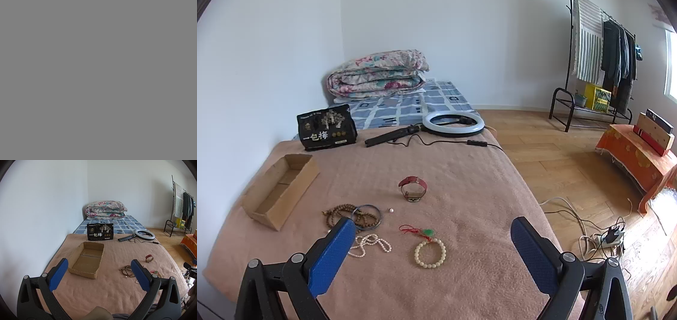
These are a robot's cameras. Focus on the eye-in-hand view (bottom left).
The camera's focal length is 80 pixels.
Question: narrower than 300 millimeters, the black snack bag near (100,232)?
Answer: Yes.

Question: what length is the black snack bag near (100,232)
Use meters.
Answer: 0.236 meters.

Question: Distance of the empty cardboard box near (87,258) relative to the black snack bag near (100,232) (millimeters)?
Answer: 270 millimeters.

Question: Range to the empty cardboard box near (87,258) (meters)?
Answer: 0.480 meters.

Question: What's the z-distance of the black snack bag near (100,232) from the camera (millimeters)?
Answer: 662 millimeters.

